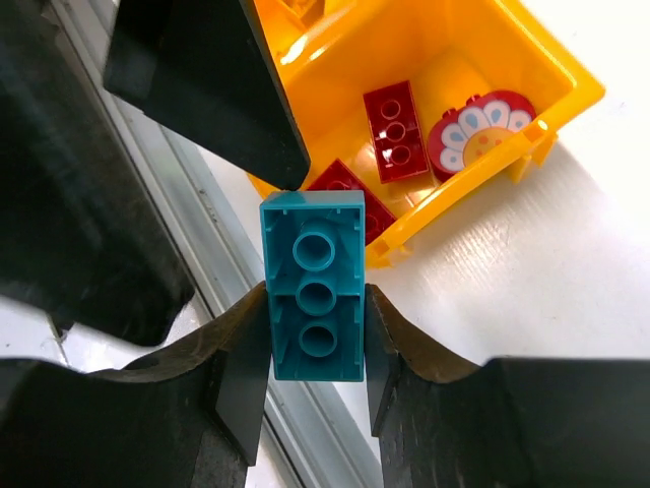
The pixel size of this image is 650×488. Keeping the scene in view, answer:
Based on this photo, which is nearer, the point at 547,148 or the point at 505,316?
the point at 547,148

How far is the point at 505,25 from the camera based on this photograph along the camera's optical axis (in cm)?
19.6

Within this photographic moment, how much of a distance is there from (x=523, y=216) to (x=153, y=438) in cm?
24.7

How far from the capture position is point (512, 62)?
21.1cm

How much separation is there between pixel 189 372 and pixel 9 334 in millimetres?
447

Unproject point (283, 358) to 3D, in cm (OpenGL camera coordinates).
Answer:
(-1.7, -3.9, -13.4)

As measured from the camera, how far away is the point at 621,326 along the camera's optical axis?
0.227 metres

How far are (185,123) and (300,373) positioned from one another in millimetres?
91

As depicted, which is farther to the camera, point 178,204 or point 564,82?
point 178,204

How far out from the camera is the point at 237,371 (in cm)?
8.9

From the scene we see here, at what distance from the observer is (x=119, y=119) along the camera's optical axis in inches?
15.49

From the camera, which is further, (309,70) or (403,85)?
(403,85)

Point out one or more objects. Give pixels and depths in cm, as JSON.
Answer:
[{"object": "yellow tray", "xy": [528, 61], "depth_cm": 19.6}, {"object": "teal-blue brick", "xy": [313, 299], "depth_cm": 12.7}]

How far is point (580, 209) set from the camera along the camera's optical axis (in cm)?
24.0

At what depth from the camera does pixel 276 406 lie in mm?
303

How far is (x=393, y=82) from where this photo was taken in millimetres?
275

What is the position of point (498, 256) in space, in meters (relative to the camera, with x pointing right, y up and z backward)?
(0.105, -0.010, -0.253)
